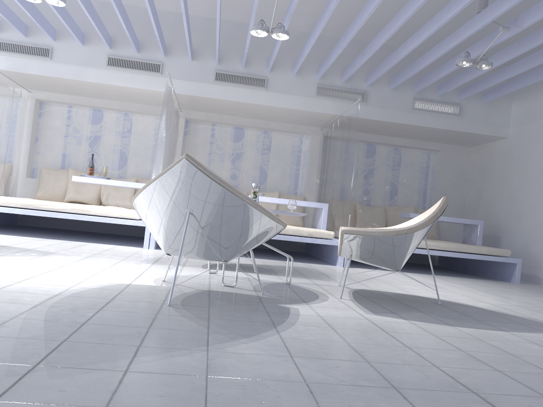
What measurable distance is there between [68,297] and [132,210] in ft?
10.6

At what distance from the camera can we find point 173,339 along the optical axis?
1.71 metres

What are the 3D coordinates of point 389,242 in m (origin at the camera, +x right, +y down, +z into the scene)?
(0.75, 0.25, 2.99)

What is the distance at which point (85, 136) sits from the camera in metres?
7.24

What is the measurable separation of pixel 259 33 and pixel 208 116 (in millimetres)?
2898

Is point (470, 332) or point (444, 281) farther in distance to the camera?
point (444, 281)

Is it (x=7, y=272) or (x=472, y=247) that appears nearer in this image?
(x=7, y=272)

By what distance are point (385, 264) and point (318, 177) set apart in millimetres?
4133

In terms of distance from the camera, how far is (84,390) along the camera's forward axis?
3.83 ft

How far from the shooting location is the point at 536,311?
342cm

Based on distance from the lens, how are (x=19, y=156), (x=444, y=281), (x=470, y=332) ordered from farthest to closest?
(x=19, y=156)
(x=444, y=281)
(x=470, y=332)

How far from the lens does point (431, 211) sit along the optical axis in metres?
3.37

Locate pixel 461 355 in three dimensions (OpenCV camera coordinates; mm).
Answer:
(774, 619, 1915)

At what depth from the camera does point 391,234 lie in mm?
2943

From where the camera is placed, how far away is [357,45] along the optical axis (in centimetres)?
657

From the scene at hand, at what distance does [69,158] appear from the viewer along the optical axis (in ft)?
23.7

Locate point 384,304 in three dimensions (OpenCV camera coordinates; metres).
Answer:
(0.72, 0.65, 3.00)

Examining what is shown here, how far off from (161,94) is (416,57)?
142 inches

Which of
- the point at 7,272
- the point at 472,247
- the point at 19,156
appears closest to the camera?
the point at 7,272

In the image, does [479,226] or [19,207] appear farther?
[479,226]

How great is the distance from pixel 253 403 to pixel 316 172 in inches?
252

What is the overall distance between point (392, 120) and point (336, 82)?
0.96m

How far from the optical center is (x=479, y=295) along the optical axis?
13.2 ft
